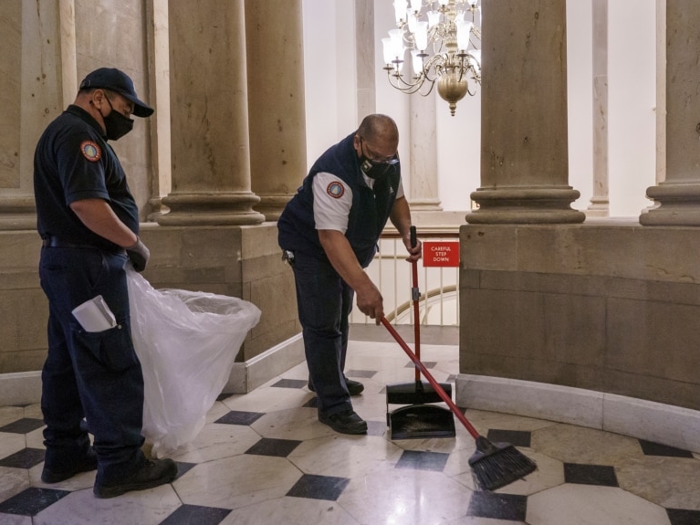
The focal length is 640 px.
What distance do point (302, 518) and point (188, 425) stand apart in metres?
0.84

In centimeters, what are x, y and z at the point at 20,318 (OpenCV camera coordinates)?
(-208, 35, 417)

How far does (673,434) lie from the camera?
3091 millimetres

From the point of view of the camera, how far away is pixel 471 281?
3821mm

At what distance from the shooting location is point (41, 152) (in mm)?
2687

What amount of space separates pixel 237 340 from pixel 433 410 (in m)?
1.10

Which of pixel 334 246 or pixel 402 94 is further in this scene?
pixel 402 94

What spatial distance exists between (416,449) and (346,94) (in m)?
9.58

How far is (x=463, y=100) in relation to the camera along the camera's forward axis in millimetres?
12287

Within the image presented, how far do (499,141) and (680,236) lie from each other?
1.19 m

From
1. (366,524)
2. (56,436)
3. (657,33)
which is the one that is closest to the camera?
(366,524)

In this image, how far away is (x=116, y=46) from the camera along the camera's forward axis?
5.27 m

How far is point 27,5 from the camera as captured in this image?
4172 mm

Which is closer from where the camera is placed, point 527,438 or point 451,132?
point 527,438

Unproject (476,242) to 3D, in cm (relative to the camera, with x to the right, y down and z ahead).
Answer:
(77, -12, 380)

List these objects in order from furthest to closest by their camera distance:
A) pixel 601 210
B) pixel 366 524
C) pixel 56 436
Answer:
pixel 601 210, pixel 56 436, pixel 366 524

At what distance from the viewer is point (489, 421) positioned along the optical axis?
3588 millimetres

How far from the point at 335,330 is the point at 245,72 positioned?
2.13 metres

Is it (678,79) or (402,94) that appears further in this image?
(402,94)

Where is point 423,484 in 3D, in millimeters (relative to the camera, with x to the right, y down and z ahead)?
(322, 974, 2780)

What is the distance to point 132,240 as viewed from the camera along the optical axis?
2726 millimetres

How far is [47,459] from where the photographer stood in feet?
9.82

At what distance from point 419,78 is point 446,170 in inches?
196
